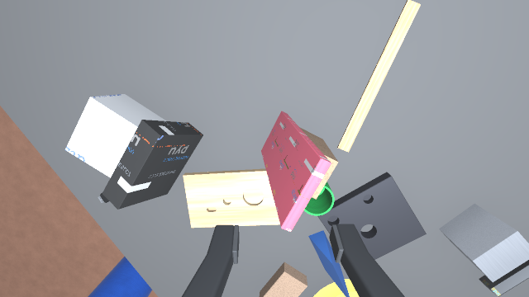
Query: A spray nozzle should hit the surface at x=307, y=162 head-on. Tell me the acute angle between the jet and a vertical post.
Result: 79 degrees
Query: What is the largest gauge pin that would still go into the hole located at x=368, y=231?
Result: 2 cm
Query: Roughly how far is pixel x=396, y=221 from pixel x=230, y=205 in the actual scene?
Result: 21 cm
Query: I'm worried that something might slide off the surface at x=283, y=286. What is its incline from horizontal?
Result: 0 degrees
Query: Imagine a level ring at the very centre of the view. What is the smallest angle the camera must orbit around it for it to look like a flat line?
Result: 76 degrees
